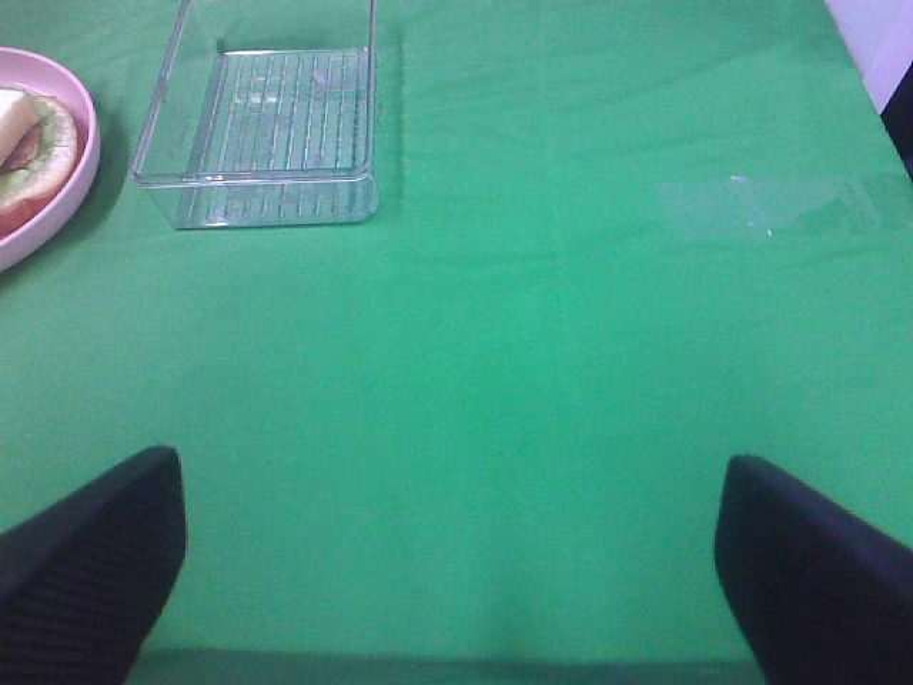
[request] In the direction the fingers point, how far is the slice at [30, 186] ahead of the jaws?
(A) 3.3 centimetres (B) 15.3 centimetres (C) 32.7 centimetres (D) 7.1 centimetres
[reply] (C) 32.7 centimetres
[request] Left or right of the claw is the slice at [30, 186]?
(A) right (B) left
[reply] (B) left
